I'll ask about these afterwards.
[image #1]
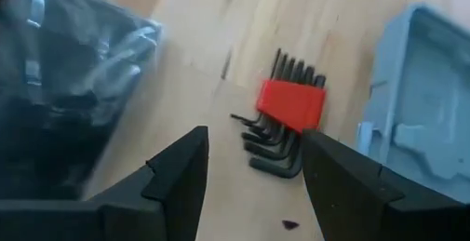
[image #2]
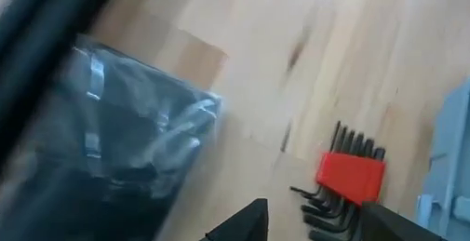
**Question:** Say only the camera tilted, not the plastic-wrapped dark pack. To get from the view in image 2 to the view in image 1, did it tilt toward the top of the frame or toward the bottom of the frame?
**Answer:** toward the bottom of the frame

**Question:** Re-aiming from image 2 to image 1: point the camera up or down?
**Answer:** down

